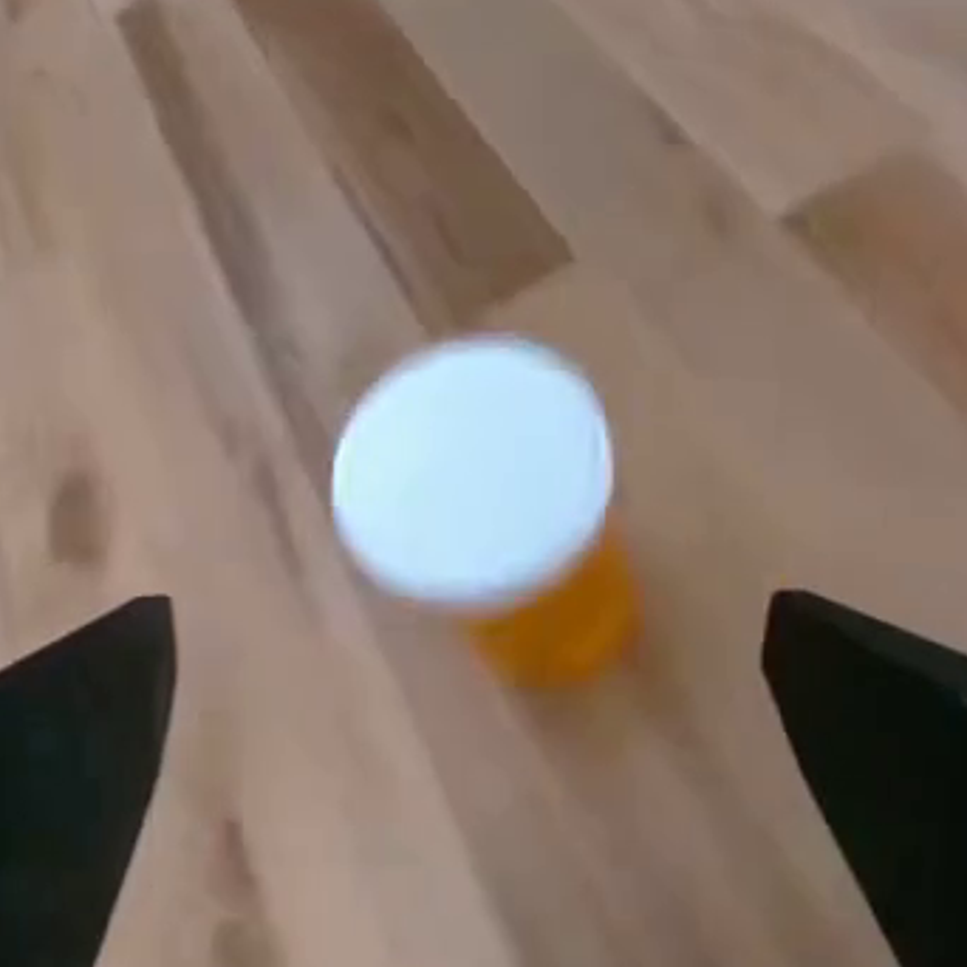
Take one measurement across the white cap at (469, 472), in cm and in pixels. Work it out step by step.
Actual size: about 4.5 cm
Edges: (335, 472), (612, 472)
Apparent size = 612 - 335 = 277 px
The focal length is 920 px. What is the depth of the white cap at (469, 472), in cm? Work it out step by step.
Distance from the camera = focal length * actual size / apparent size = 920 * 4.5 / 277 = 14.9 cm
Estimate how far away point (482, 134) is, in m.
0.27
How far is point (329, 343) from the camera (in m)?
0.25
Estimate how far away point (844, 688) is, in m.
0.09
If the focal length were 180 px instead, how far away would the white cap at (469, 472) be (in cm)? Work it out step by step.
Distance from the camera = focal length * actual size / apparent size = 180 * 4.5 / 277 = 2.9 cm
